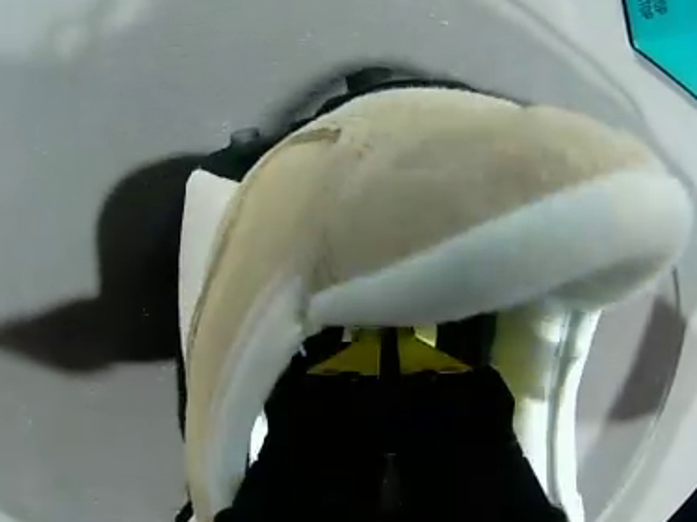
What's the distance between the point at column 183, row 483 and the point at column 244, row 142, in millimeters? Around 140 mm.
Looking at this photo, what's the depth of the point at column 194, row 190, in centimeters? Around 12 cm.
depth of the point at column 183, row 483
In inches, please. Around 5 in.
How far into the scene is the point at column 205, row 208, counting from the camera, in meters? Around 0.12 m.
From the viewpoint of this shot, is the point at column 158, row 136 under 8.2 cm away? No.
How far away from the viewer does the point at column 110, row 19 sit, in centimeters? Around 11 cm.
